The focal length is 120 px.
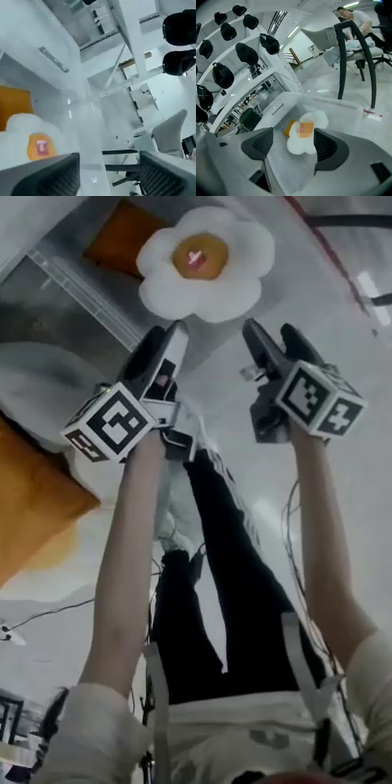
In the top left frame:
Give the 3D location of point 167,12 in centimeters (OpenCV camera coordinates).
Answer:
(55.1, -71.8, 73.1)

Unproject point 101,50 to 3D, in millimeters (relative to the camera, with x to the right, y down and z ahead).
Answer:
(27, -436, 1027)

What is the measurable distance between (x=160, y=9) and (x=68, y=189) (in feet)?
4.182

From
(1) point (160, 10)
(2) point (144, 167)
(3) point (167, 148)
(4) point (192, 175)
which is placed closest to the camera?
(4) point (192, 175)

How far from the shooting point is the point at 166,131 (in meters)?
0.625

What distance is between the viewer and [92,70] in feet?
3.877

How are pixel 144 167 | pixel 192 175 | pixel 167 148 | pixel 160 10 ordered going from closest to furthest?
pixel 192 175, pixel 144 167, pixel 167 148, pixel 160 10

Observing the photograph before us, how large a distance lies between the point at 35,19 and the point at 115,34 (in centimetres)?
70.3

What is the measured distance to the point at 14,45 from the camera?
1.284ft

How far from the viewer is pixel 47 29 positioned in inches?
25.13

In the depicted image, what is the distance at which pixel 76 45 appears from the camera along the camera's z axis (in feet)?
3.452

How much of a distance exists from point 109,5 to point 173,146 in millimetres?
1071

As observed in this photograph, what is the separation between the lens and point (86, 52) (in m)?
1.078

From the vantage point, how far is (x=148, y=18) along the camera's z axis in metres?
0.904

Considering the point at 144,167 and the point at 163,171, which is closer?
the point at 163,171

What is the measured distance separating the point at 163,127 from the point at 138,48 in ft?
1.700

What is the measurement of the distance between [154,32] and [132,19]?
69.5 cm

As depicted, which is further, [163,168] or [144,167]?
[144,167]

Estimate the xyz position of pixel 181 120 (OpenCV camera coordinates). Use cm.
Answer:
(49.4, 13.8, 58.5)

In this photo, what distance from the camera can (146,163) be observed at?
0.250 feet

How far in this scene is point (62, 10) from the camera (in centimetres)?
77.8

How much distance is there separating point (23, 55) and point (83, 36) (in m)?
0.733

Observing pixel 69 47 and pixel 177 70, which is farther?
pixel 69 47
